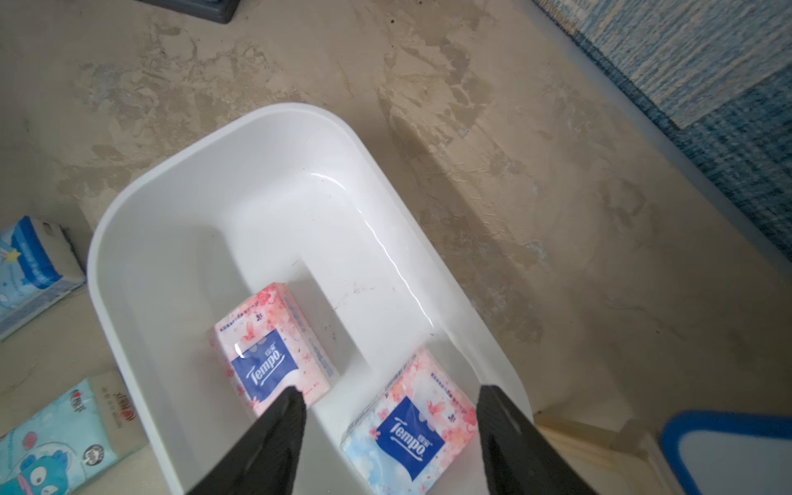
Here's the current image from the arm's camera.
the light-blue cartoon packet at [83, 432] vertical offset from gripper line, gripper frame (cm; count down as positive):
8
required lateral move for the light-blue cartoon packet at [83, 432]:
left
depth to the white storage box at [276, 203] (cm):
22
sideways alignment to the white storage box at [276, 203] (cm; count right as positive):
-9
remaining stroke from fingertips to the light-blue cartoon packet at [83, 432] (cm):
4
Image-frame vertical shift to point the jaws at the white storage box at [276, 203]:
up
